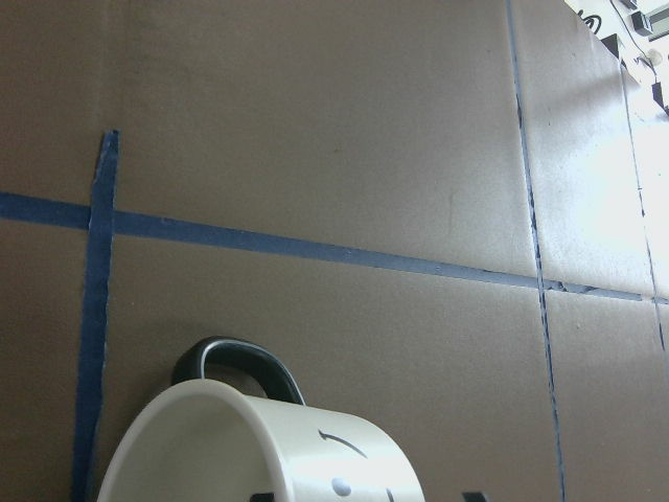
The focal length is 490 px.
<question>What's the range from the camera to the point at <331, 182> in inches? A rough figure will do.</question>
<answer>It's 12 inches away.</answer>
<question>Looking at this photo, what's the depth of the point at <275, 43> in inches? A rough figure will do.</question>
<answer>The depth is 11 inches.</answer>
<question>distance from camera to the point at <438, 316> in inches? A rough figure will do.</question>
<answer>14 inches or so.</answer>
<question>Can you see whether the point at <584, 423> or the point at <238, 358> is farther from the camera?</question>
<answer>Probably the point at <584, 423>.</answer>
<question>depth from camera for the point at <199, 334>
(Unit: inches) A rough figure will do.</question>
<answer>9 inches, roughly.</answer>
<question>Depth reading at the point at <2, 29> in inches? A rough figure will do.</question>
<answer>7 inches from the camera.</answer>
